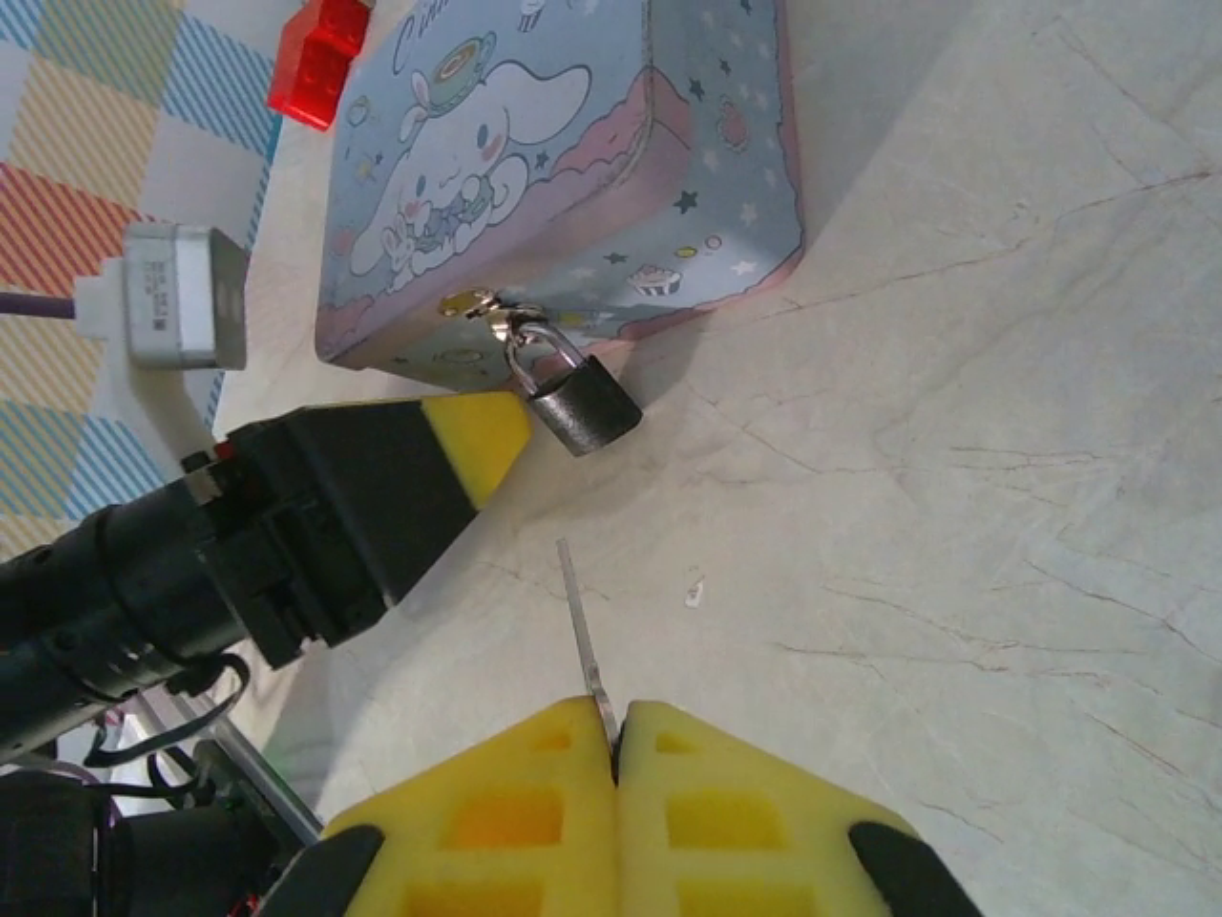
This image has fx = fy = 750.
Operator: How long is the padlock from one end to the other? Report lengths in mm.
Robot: 50 millimeters
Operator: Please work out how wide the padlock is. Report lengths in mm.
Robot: 28 millimeters
